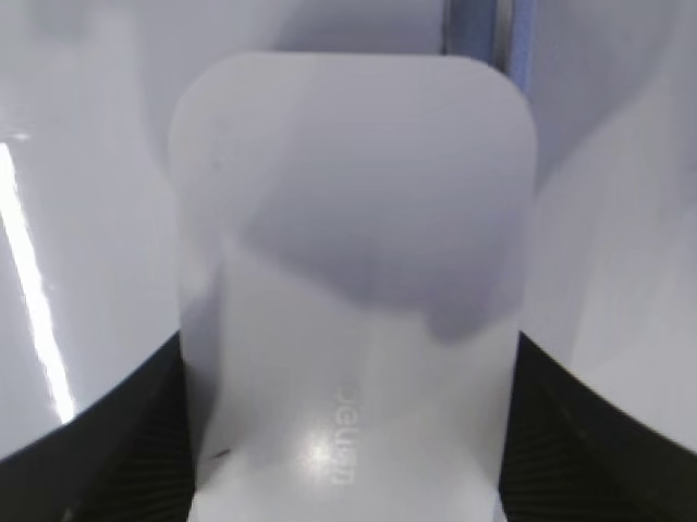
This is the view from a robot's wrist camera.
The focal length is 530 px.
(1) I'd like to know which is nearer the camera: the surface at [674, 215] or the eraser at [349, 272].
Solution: the eraser at [349, 272]
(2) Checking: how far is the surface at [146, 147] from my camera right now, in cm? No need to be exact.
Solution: Approximately 12 cm.
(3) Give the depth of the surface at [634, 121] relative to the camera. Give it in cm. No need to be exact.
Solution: It's roughly 13 cm from the lens.
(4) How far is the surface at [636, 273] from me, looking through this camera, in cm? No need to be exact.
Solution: The camera is 14 cm from the surface at [636, 273].
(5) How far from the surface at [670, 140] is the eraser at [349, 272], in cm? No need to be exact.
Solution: Straight line: 9 cm.
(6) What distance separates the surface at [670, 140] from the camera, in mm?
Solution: 127 mm, roughly.
